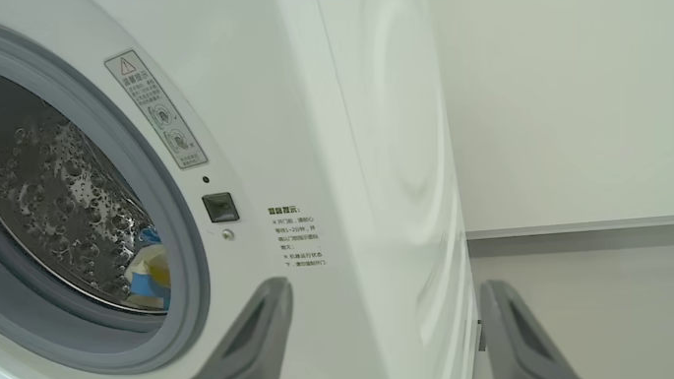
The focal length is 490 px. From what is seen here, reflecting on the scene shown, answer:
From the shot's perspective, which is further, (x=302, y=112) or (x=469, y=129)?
(x=469, y=129)

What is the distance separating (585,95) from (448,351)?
475 millimetres

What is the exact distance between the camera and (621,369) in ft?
2.068

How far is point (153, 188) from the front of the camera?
32.7 cm

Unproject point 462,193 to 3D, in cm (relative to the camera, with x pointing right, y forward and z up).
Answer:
(22.1, 86.1, -0.7)

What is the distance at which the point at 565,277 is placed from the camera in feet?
2.761

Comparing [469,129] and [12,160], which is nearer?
[12,160]

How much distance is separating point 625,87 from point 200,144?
687mm

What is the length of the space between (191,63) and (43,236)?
424mm

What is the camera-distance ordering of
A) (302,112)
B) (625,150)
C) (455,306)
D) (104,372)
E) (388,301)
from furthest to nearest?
(625,150) > (455,306) > (104,372) > (388,301) > (302,112)

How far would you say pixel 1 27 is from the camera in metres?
0.309

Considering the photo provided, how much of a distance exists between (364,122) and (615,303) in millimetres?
642

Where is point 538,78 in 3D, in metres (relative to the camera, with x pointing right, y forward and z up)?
(0.310, 0.758, 0.172)

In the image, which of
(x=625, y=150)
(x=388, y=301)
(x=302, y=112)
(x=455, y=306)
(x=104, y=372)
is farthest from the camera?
(x=625, y=150)

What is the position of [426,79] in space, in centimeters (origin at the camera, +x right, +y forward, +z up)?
(9.6, 54.2, 12.0)

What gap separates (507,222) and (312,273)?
25.45 inches

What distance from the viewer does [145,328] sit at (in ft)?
1.588

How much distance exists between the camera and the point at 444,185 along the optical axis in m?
0.590

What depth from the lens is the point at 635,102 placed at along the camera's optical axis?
0.738 meters

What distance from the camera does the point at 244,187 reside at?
290 mm

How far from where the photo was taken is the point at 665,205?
0.790 m

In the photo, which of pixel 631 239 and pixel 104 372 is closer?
pixel 104 372

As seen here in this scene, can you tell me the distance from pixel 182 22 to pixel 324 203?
0.117 meters
